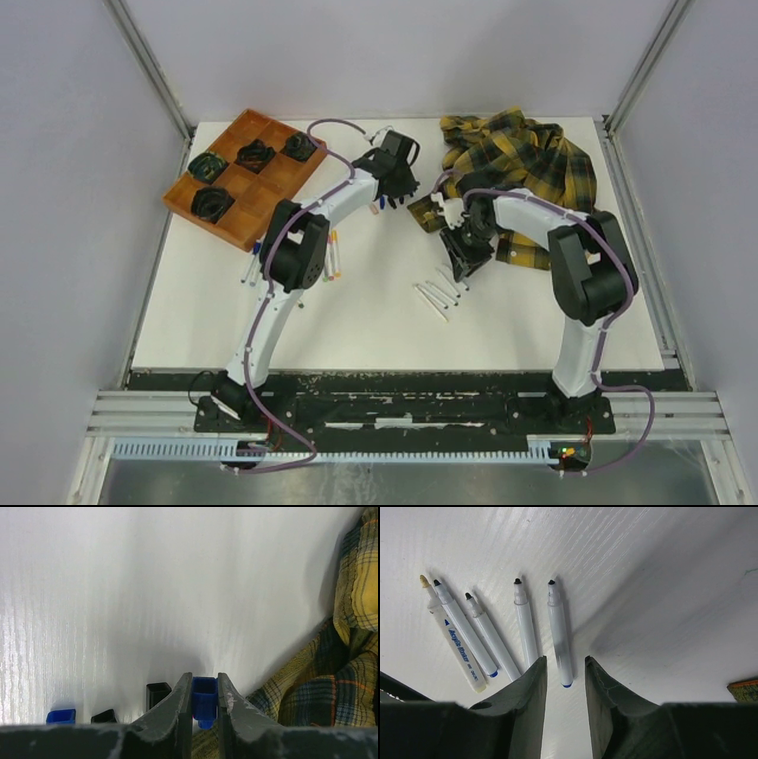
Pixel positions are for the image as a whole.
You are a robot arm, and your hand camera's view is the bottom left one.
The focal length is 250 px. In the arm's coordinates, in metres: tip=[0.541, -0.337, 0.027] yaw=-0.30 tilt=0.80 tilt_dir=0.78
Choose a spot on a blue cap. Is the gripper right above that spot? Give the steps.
Blue cap: pixel (204, 697)
Where the gripper would land: (205, 678)
Offset right in the image ~ -0.008 m
Offset up in the image ~ -0.005 m
Image right, in the arm's axes = (cos(yaw), sin(yaw)) = (cos(-0.30), sin(-0.30)) = (0.955, -0.296)
Image up, in the arm's axes = (-sin(yaw), cos(yaw)) = (0.296, 0.955)
Move = offset right * image right + offset up * image up = -0.008 * (0.955, -0.296) + (-0.005) * (0.296, 0.955) = (-0.009, -0.002) m
Target = tip + move = (0.541, -0.337) + (-0.009, -0.002) = (0.532, -0.339) m
Length of the move = sqrt((-0.009)**2 + (-0.002)**2) = 0.009 m
Lined up (within 0.02 m)? 0.009 < 0.02, so yes
